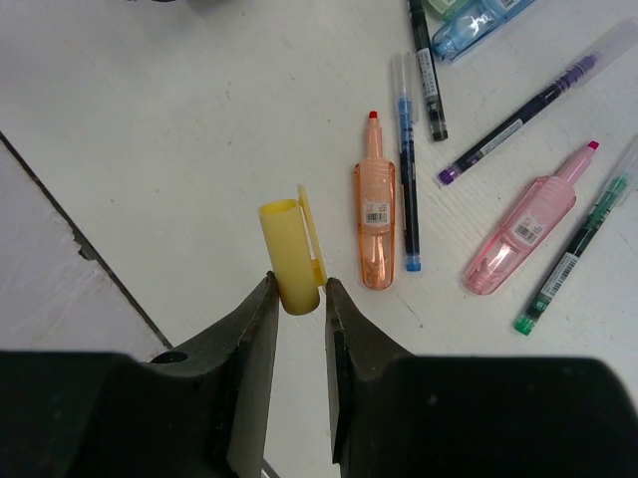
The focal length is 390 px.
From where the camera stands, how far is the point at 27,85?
11.75 inches

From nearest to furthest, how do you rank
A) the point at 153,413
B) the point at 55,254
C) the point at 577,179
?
the point at 153,413 → the point at 577,179 → the point at 55,254

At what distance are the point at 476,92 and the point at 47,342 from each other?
372mm

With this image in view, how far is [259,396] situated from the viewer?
0.090 m

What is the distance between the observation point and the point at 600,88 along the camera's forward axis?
23.9 cm

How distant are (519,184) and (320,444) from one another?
0.747ft

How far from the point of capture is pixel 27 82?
0.979 feet

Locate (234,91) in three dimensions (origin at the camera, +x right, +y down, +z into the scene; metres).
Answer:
(-0.060, -0.108, 0.274)

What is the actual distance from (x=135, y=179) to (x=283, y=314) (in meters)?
0.150

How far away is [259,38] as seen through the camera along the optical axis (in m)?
0.269

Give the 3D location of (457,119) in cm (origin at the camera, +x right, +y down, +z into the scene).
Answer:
(9.0, -8.1, 25.3)

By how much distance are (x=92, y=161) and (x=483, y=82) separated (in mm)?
285

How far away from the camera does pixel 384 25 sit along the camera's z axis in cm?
25.5

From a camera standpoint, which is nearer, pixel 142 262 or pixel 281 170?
pixel 281 170

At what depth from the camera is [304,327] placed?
279mm

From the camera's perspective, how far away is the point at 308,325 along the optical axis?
0.278 m

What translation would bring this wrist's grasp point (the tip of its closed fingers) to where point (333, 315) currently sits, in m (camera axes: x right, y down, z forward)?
(0.010, 0.002, -0.045)

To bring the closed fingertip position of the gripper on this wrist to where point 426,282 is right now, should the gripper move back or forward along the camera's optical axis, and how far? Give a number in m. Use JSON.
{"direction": "forward", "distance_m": 0.114}

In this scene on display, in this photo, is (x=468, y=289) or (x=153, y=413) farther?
(x=468, y=289)

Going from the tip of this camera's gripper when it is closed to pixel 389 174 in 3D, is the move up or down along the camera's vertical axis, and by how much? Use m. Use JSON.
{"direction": "up", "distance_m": 0.062}

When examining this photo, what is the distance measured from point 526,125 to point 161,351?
30.1cm

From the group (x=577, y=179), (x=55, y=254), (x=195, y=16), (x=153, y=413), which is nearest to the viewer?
(x=153, y=413)

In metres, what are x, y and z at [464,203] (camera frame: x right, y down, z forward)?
(0.095, -0.027, 0.256)

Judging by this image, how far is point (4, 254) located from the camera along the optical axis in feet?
1.023

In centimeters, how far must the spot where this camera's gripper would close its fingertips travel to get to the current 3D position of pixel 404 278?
13.3

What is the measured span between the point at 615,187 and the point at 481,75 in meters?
0.107

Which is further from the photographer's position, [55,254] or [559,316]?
[55,254]
